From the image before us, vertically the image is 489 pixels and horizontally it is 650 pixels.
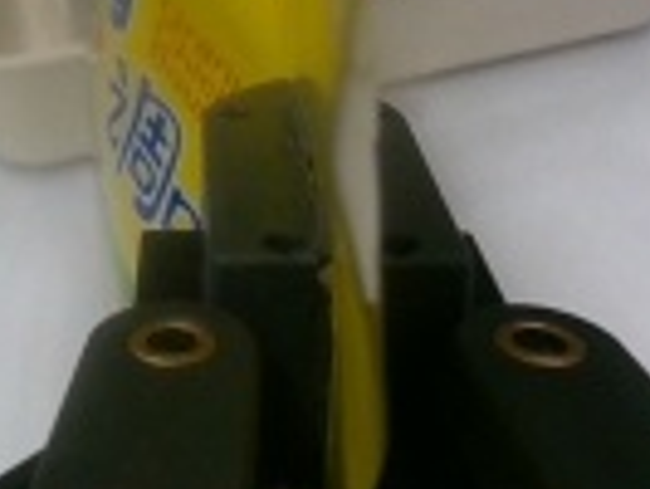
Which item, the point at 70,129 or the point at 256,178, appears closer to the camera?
the point at 256,178

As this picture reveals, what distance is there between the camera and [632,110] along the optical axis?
31.1 cm

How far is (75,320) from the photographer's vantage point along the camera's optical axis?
0.842 ft

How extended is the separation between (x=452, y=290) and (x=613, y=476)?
2.0 centimetres

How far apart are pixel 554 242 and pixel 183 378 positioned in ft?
0.738

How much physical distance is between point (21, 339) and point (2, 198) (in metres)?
0.043

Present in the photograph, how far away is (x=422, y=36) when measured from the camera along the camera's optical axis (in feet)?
0.929

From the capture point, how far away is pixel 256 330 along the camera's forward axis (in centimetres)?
7.7

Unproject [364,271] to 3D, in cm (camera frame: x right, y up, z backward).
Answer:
(0.3, -0.2, -8.0)

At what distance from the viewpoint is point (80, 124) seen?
261 millimetres

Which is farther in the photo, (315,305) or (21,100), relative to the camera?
(21,100)

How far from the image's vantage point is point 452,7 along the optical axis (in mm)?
275

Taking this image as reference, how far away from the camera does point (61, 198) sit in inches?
10.86

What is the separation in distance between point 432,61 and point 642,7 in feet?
0.216

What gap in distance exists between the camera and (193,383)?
68 millimetres

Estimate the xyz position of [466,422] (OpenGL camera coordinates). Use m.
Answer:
(0.009, -0.011, -0.073)

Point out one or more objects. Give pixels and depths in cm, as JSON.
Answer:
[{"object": "clamp", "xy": [305, 276], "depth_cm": 7.6}]

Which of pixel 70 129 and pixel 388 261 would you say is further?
pixel 70 129
